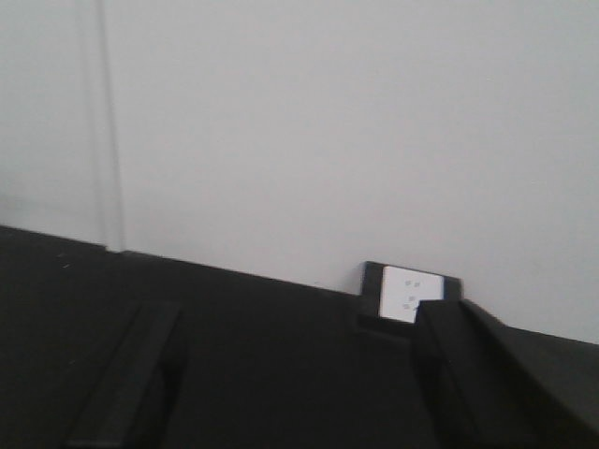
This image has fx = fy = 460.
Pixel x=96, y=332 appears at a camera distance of 62.6 cm.
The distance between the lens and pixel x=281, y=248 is 75.3 cm.
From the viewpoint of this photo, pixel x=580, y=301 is 67.8 cm away.
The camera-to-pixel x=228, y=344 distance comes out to 61.6 cm.
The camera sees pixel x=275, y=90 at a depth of 66.4 cm.
